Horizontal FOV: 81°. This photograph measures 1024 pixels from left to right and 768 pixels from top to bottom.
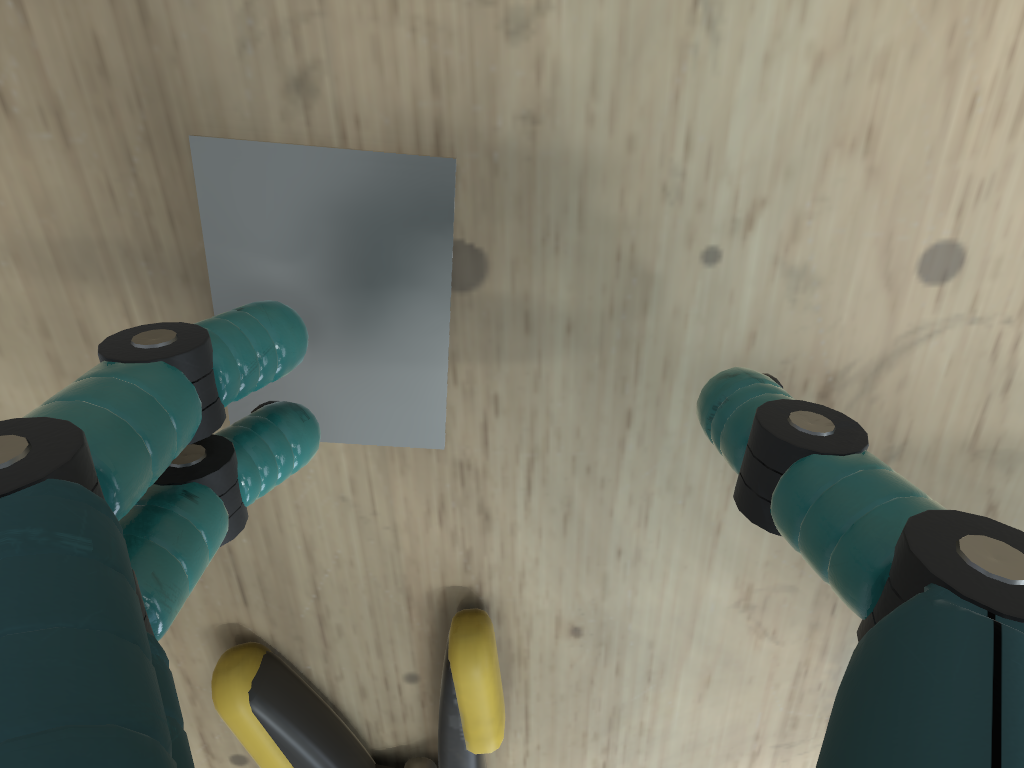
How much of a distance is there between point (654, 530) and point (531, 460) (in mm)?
48

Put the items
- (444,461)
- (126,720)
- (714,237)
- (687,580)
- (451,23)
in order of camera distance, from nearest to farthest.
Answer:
(126,720) < (451,23) < (714,237) < (444,461) < (687,580)

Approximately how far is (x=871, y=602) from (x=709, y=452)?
96 mm

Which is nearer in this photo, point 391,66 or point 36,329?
point 391,66

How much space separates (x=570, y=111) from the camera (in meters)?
0.136

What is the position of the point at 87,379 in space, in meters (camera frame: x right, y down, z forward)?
(-0.059, -0.001, 0.084)

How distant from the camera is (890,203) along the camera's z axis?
14.7 cm

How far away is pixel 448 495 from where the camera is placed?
0.184m

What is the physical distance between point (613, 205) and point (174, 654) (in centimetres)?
21.0

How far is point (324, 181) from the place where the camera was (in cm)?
14.0

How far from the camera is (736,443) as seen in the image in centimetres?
11.2

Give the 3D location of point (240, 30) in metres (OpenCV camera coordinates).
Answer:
(-0.058, -0.075, 0.128)

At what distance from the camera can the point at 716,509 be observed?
0.188 metres

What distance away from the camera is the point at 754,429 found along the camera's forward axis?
0.106 meters

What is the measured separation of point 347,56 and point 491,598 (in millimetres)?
163

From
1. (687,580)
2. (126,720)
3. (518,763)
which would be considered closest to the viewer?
(126,720)

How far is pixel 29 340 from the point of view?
0.521ft

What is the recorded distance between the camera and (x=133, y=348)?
0.310 feet

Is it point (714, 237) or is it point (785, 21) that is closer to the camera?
point (785, 21)

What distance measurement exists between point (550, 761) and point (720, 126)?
23.8cm

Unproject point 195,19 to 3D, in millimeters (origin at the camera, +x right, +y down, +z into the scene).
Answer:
(-67, -77, 127)

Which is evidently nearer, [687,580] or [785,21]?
[785,21]

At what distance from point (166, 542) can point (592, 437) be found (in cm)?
11.3
